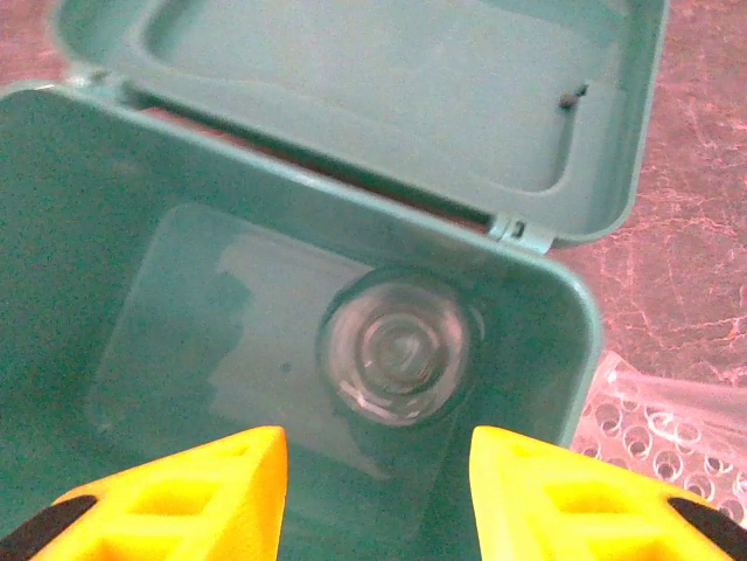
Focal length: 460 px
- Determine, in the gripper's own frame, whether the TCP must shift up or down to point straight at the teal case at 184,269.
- Move the gripper down.
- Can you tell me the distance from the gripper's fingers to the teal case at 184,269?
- 0.209 metres in a straight line.
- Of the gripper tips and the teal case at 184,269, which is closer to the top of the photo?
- The teal case at 184,269 is closer to the top edge than the gripper tips.
